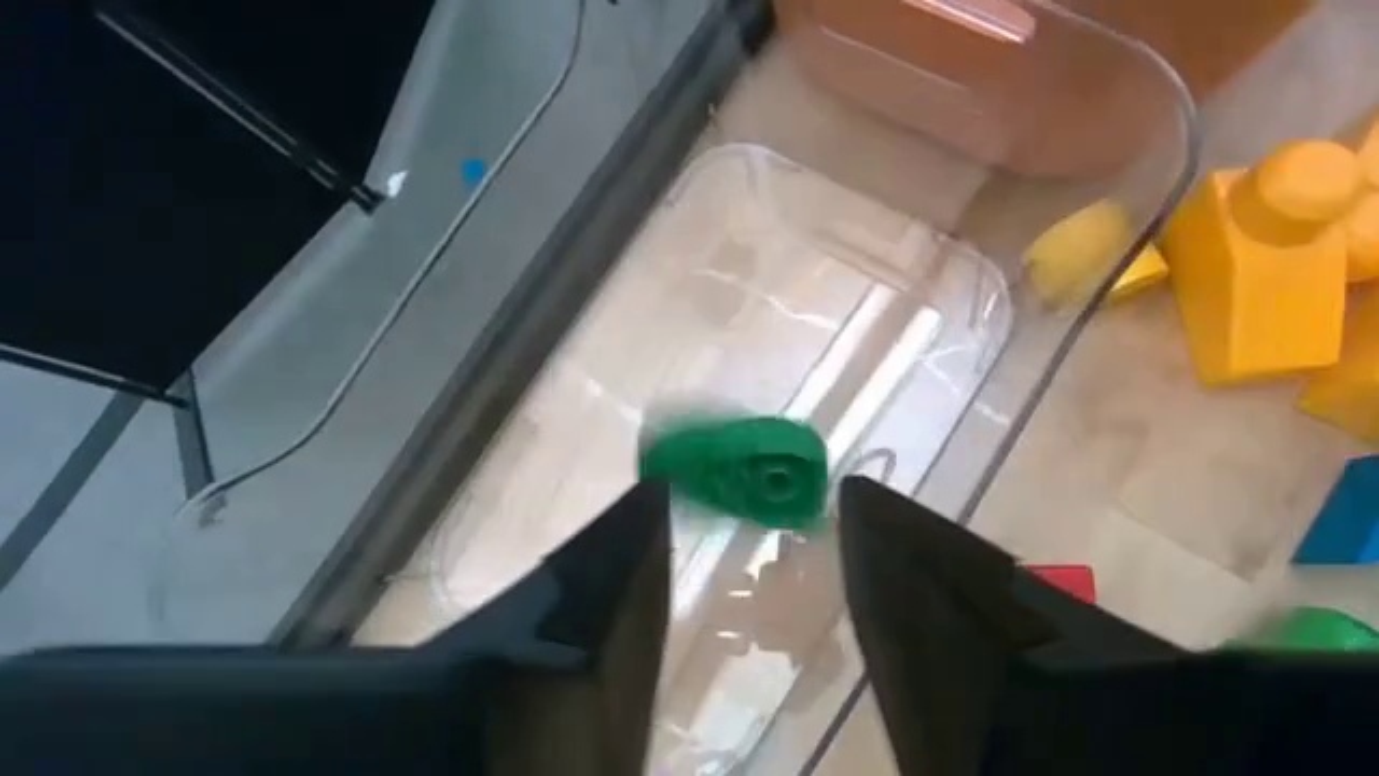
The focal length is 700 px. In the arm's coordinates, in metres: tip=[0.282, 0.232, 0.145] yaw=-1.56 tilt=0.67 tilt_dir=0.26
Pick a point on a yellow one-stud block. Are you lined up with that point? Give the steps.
Yellow one-stud block: at (1257, 248)
Spot straight below the gripper: (804, 567)
Offset right in the image ≈ 0.143 m
Offset up in the image ≈ 0.090 m
Image right, in the arm's axes = (cos(yaw), sin(yaw)) = (cos(-1.56), sin(-1.56)) = (0.011, -1.000)
Image up, in the arm's axes = (-sin(yaw), cos(yaw)) = (1.000, 0.011)
Move = offset right * image right + offset up * image up = 0.143 * (0.011, -1.000) + 0.090 * (1.000, 0.011) = (0.092, -0.142) m
New position = tip + move = (0.282, 0.232) + (0.092, -0.142) = (0.374, 0.090) m
Length of the move = sqrt(0.092^2 + (-0.142)^2) = 0.169 m
Lined up (within 0.02 m)? 0.169 >= 0.02, so no
